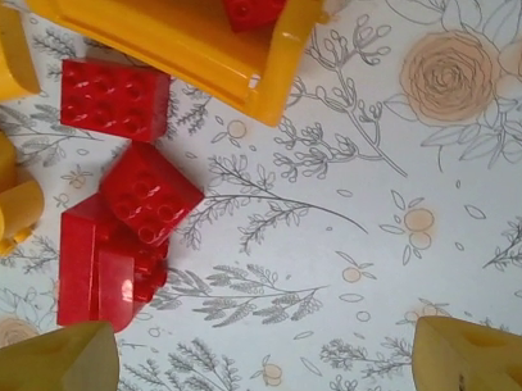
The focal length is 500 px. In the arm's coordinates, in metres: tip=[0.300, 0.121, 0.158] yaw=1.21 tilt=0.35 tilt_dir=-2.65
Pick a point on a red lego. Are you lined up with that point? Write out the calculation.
Red lego: at (110, 99)
Going straight down, the gripper lands at: (345, 164)
Gap right in the image: about -0.106 m
Gap up in the image: about 0.031 m
Image right, in the arm's axes = (cos(yaw), sin(yaw)) = (cos(1.21), sin(1.21)) = (0.353, 0.936)
Image up, in the arm's axes = (-sin(yaw), cos(yaw)) = (-0.936, 0.353)
Move = gap right * image right + gap up * image up = -0.106 * (0.353, 0.936) + 0.031 * (-0.936, 0.353) = (-0.066, -0.088) m
Goal = tip + move = (0.300, 0.121) + (-0.066, -0.088) = (0.234, 0.033) m
Distance to move = sqrt((-0.066)^2 + (-0.088)^2) = 0.110 m
Lined up (within 0.02 m)? 0.110 >= 0.02, so no
